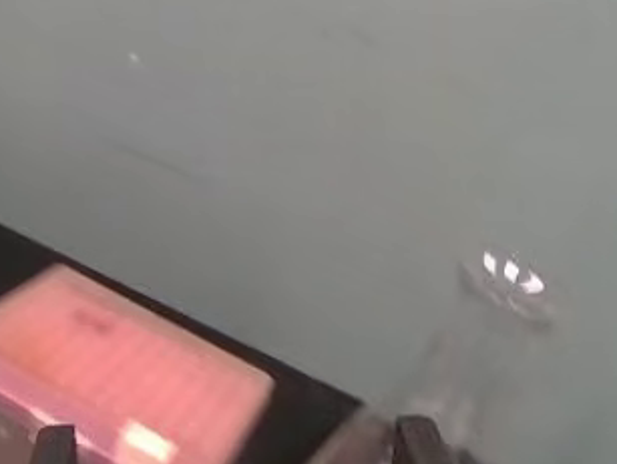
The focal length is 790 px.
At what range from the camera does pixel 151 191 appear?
74.6cm

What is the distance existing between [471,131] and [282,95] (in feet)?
0.523

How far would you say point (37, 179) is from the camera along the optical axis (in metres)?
0.773

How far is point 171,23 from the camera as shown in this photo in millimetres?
688

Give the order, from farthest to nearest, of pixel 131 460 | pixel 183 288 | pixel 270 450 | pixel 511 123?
pixel 183 288 → pixel 511 123 → pixel 270 450 → pixel 131 460

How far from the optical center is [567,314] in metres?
0.691

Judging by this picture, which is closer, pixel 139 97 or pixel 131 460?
pixel 131 460

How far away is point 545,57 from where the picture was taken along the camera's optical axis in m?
0.629

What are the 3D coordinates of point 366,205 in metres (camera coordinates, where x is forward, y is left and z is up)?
(0.700, -0.048, 0.024)

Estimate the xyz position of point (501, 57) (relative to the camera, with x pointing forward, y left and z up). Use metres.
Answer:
(0.637, -0.148, 0.138)

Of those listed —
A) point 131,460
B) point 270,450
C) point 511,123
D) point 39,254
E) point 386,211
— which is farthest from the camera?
point 386,211

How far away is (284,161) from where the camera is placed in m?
0.705

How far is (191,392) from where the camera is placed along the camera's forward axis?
0.332m

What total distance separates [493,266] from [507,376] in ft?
0.132

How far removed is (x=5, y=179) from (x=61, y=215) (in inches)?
2.88

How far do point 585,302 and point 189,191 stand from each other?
349 millimetres

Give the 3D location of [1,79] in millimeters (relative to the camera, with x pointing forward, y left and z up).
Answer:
(746, 306, 152)

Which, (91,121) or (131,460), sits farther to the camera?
(91,121)

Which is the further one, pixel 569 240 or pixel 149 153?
pixel 149 153

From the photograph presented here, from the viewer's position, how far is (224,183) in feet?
2.378

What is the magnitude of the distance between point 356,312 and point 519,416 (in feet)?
0.533

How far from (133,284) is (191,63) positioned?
0.232 meters

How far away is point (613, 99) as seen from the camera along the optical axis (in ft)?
2.064
